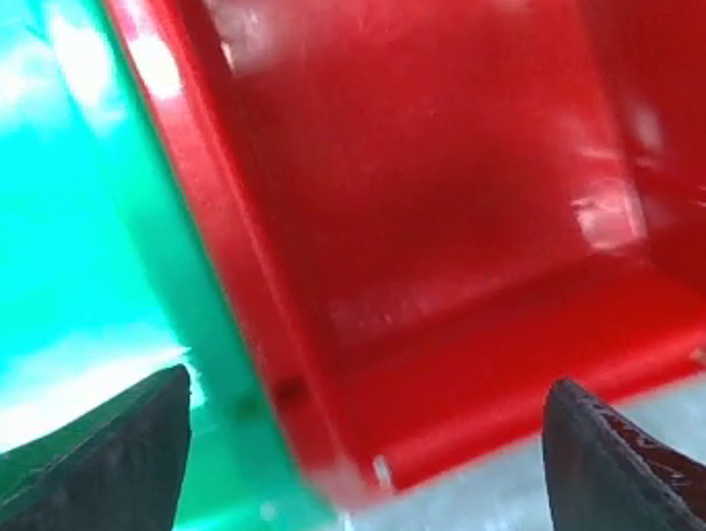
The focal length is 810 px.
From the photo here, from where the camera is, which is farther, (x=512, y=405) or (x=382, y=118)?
(x=382, y=118)

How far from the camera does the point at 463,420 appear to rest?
0.633 ft

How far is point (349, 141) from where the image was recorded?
0.730ft

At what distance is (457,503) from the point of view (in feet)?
0.822

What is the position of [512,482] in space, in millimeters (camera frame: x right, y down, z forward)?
(51, 69, 251)

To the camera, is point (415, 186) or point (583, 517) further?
point (415, 186)

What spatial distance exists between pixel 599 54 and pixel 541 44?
1.6 cm

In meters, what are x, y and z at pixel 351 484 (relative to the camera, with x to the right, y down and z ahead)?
(0.000, 0.049, 0.178)

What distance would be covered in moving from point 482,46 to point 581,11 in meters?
0.029

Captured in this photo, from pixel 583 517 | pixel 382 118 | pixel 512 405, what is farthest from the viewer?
pixel 382 118

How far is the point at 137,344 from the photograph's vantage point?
0.750ft

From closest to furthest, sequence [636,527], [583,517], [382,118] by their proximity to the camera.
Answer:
[636,527] → [583,517] → [382,118]

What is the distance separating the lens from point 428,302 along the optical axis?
23.4 cm

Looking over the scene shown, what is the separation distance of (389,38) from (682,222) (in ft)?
0.302

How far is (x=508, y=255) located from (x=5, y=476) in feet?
0.542

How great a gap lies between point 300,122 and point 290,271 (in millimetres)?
41

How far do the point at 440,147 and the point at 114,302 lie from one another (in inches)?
3.92

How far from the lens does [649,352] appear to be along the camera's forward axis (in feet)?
0.640

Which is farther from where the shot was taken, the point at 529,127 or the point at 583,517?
the point at 529,127

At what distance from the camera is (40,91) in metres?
0.213

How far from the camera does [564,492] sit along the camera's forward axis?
0.419 ft

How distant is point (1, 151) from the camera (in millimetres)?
215

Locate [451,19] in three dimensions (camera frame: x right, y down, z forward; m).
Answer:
(0.027, -0.066, 0.218)
